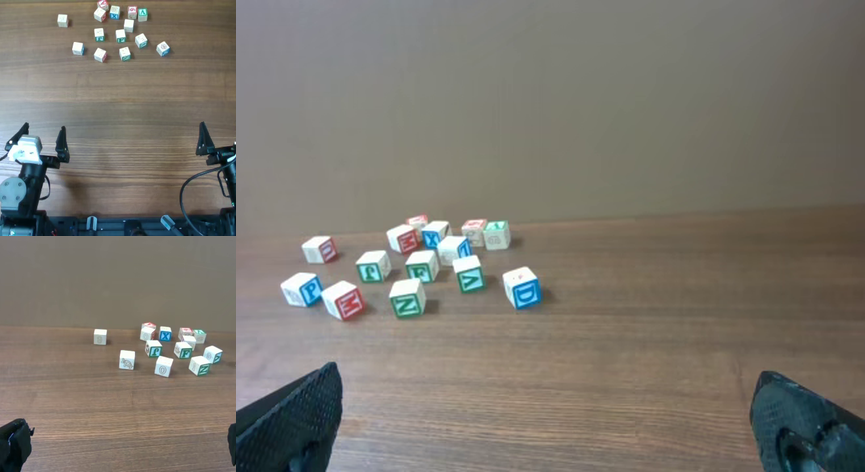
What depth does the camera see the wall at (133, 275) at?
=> roughly 56.9 centimetres
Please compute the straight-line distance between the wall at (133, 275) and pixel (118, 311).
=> roughly 10.9 centimetres
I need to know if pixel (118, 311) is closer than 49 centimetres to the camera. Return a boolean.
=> false
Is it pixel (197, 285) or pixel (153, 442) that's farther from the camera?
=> pixel (197, 285)
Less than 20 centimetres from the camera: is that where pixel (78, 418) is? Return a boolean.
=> false
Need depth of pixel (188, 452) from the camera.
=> roughly 28.3 centimetres
